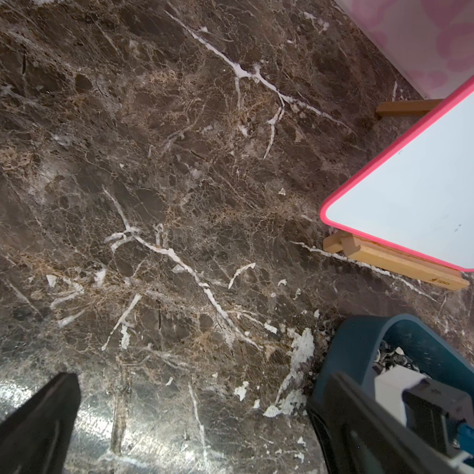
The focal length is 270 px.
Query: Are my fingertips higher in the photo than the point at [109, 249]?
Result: No.
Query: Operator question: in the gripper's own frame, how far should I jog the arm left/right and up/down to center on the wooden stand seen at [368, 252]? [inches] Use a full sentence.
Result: Aligning the claw with the wooden stand seen at [368, 252] in the gripper's frame takes 7.0 in right and 2.0 in down.
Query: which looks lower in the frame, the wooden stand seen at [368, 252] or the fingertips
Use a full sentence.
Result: In the frame, the fingertips appear lower than the wooden stand seen at [368, 252].
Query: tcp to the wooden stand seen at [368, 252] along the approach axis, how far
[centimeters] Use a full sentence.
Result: Ignoring sideways offset, the wooden stand seen at [368, 252] is ahead of the fingertips along the approach axis by 17.9 cm.
